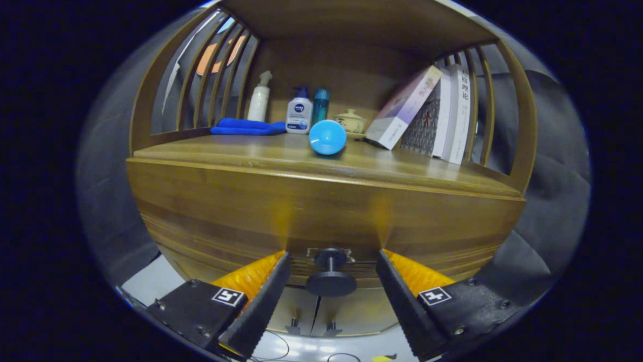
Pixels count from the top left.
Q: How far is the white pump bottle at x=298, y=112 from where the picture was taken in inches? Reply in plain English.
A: In camera coordinates, the white pump bottle at x=298, y=112 has a depth of 18.0 inches.
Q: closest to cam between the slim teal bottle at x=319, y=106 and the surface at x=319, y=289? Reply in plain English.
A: Comparing the slim teal bottle at x=319, y=106 with the surface at x=319, y=289, the nearer to the camera is the surface at x=319, y=289.
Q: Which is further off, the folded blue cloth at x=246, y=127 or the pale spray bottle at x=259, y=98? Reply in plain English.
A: Checking the folded blue cloth at x=246, y=127 against the pale spray bottle at x=259, y=98, the farther from the camera turns out to be the pale spray bottle.
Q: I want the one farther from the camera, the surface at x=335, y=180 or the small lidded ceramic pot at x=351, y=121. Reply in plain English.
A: Comparing the surface at x=335, y=180 with the small lidded ceramic pot at x=351, y=121, the object at greater depth is the small lidded ceramic pot at x=351, y=121.
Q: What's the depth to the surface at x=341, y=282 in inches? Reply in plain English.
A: Seen from the camera, the surface at x=341, y=282 lies at a depth of 4.1 inches.
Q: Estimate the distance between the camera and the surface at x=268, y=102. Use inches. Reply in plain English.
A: Along the camera's viewing axis, the surface at x=268, y=102 is 19.2 inches out.
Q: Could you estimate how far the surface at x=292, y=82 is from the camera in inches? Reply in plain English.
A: From the viewpoint of this photo, the surface at x=292, y=82 is 18.1 inches away.
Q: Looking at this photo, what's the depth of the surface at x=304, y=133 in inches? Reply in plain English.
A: The picture puts the surface at x=304, y=133 at a depth of 19.2 inches.
